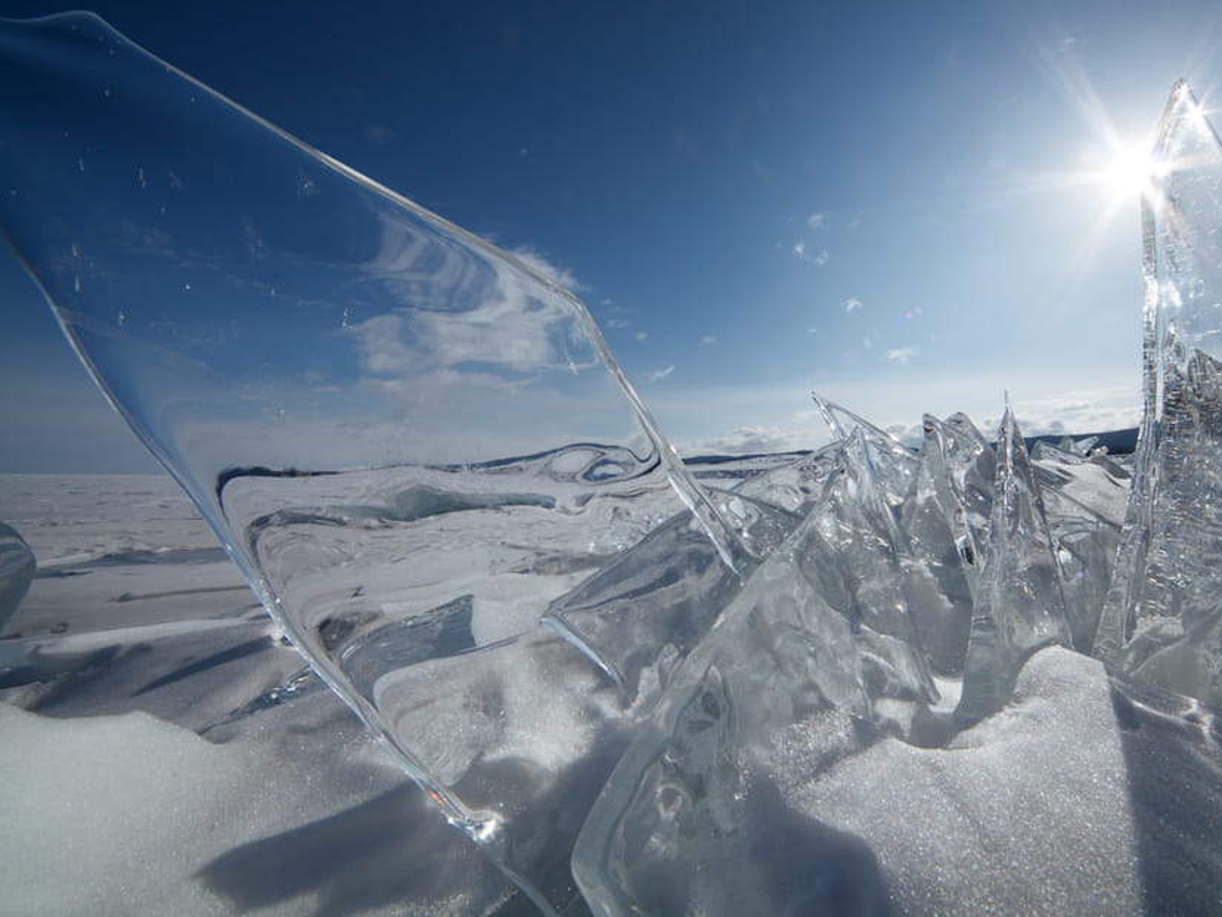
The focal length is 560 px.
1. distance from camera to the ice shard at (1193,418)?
81.1 centimetres
